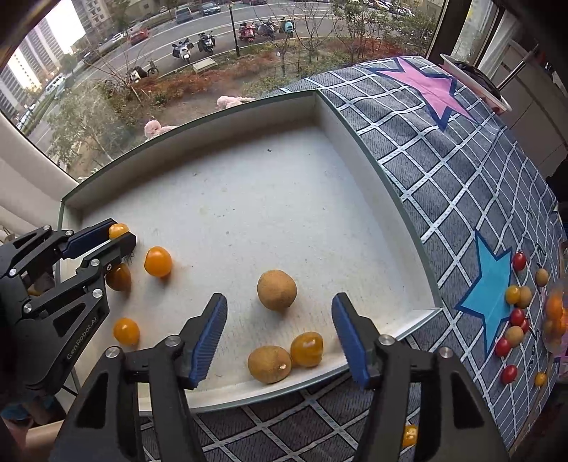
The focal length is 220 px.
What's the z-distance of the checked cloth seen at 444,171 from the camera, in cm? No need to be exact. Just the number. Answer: 18
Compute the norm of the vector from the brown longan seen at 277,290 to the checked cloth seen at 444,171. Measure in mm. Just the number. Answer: 219
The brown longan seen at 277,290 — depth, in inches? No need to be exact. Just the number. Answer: 5
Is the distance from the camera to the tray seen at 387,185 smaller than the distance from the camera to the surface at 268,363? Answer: no
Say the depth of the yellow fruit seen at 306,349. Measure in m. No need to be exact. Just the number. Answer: 0.12
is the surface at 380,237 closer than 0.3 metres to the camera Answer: yes
